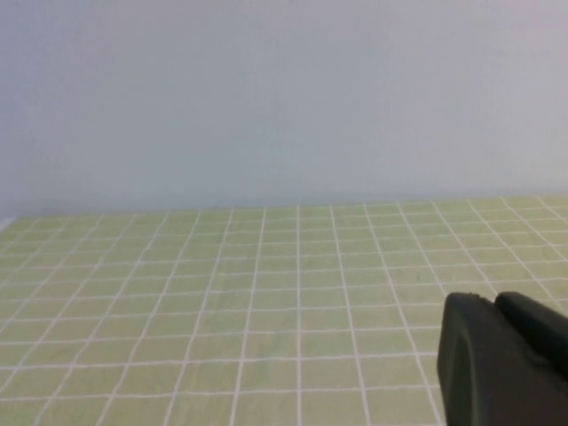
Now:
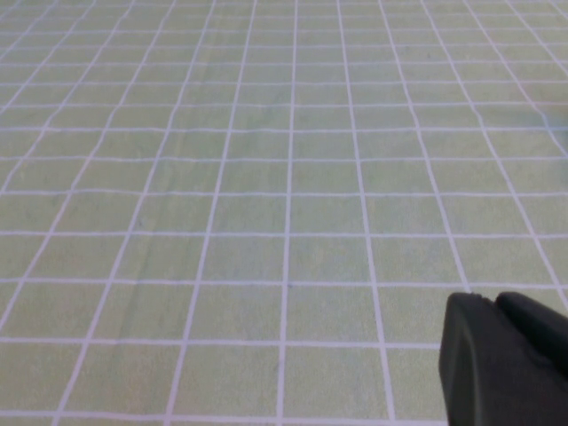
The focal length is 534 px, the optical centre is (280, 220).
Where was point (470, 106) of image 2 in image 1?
hidden
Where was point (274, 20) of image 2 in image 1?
[279, 246]
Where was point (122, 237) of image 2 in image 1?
out of view
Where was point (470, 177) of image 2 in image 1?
hidden
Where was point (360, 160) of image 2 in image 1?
[365, 388]
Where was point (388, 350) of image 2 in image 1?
out of view
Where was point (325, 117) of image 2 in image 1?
[329, 343]
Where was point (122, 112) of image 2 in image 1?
[143, 344]
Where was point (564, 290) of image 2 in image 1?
out of view
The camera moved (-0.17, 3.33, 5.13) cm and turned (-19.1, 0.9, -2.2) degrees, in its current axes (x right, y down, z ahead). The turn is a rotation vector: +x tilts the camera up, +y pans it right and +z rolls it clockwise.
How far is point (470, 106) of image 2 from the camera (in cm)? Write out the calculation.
Same point in image 1: hidden, so can't triangulate
Depth ≈ 45.4 cm
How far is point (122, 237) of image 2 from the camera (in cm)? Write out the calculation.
Same point in image 1: out of view, so can't triangulate
Depth ≈ 34.0 cm
